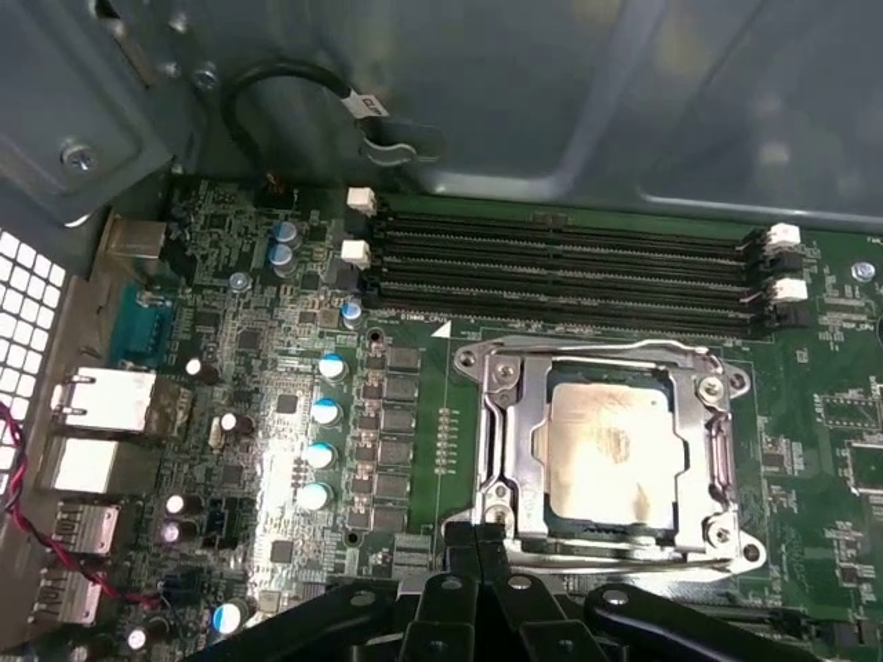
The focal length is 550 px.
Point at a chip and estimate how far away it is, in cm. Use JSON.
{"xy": [391, 486], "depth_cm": 17.3}
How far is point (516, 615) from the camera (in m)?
0.102
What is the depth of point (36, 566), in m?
0.146
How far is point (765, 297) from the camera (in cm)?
18.6
